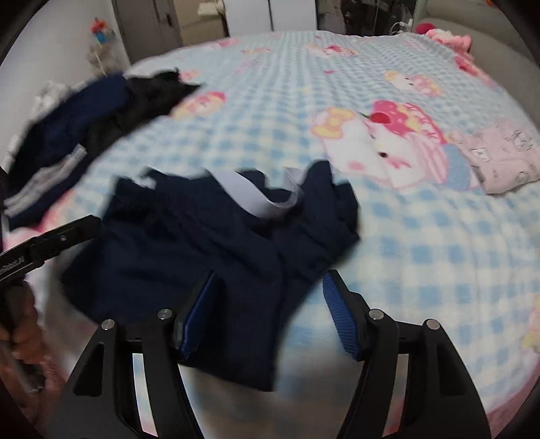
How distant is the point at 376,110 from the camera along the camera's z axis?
24.6cm

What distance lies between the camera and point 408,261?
106mm

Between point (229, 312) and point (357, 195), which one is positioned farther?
point (357, 195)

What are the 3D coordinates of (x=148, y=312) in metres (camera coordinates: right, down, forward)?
(-0.078, 0.060, 0.109)

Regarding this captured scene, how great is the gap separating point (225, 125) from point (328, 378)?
27.1 centimetres

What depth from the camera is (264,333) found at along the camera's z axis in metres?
0.097

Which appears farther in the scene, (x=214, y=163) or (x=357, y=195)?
(x=214, y=163)

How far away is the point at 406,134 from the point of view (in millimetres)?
200

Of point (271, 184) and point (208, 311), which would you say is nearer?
point (208, 311)

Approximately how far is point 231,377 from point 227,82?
49.3cm

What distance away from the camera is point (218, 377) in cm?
9.1

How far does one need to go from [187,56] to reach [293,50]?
56.2 cm

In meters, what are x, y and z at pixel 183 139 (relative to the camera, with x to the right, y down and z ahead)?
(-0.105, -0.099, 0.229)

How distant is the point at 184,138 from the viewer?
23.0 centimetres

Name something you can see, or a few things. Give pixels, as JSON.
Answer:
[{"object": "folded pale lilac printed cloth", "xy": [503, 159]}]

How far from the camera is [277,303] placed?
10.5cm

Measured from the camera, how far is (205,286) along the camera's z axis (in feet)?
0.304

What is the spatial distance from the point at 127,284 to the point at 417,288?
0.192 meters
